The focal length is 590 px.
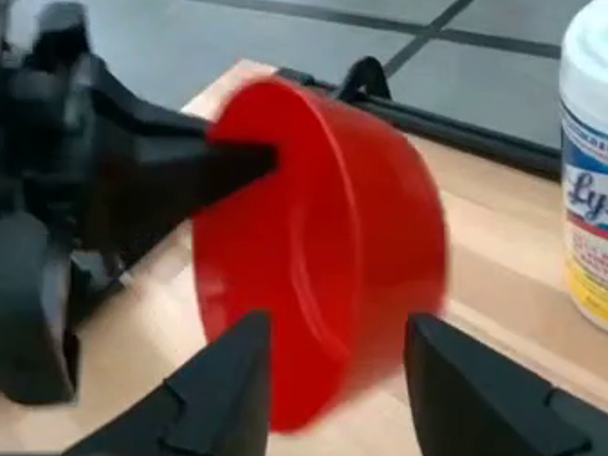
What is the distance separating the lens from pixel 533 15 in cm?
228.6

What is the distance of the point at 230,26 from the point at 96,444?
3131mm

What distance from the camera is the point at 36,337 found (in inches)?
6.90

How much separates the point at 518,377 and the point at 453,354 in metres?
0.011

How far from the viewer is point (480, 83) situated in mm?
2099

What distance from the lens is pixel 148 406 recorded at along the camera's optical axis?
0.068m

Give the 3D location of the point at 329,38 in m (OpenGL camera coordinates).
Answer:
(0.110, 0.842, -2.619)

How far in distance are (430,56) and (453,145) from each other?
183.9 cm

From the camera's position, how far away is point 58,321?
0.606 feet

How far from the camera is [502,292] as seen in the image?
0.461 meters

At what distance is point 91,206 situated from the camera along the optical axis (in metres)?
0.219

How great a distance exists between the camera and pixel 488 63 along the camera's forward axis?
2.165 metres

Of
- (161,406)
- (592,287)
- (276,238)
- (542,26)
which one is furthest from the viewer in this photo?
(542,26)

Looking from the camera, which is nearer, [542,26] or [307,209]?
[307,209]

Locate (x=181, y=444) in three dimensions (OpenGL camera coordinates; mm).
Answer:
(-13, -22, -59)

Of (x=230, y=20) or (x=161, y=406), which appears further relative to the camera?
(x=230, y=20)

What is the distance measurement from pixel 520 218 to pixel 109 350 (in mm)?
395

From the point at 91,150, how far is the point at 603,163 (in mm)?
254

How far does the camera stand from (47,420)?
0.513 meters

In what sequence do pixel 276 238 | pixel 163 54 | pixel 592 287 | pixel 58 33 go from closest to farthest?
pixel 58 33, pixel 276 238, pixel 592 287, pixel 163 54

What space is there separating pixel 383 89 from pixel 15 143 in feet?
1.763

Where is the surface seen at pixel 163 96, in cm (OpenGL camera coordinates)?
(-64.8, 60.5, -268.4)

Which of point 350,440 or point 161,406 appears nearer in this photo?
point 161,406
